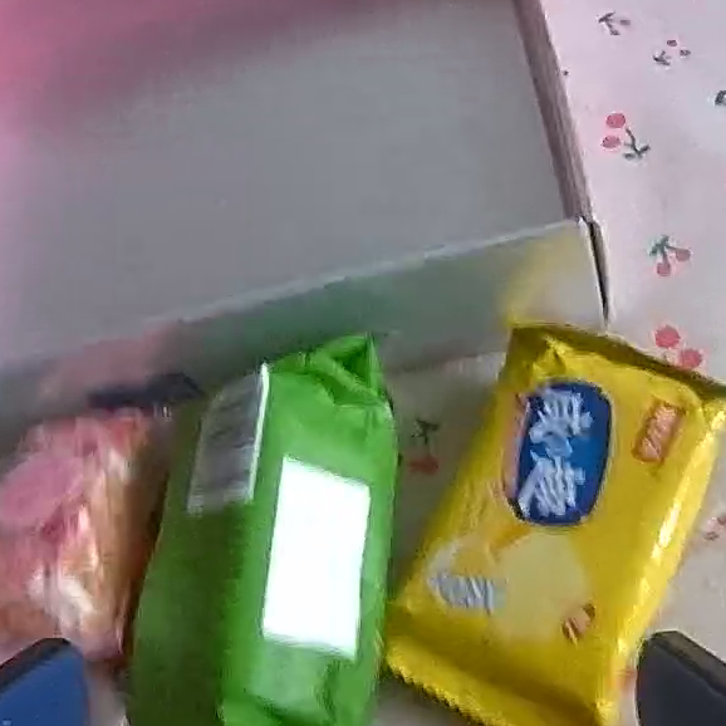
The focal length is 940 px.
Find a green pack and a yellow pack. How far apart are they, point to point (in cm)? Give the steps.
Green pack: at (263, 593), depth ≈ 18.0 cm
Yellow pack: at (541, 570), depth ≈ 19.1 cm
Gap in the image plane ≈ 5.7 cm
Depth gap = 19.1 - 18.0 = 1.1 cm
Straight-line distance = sqrt(gap in the image plane^2 + depth gap^2) = sqrt(5.7^2 + 1.1^2) = 5.8 cm
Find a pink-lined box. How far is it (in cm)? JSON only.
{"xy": [241, 133], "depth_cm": 31.1}
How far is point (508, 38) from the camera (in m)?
0.290
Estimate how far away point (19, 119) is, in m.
0.360
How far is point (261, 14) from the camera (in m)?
0.337
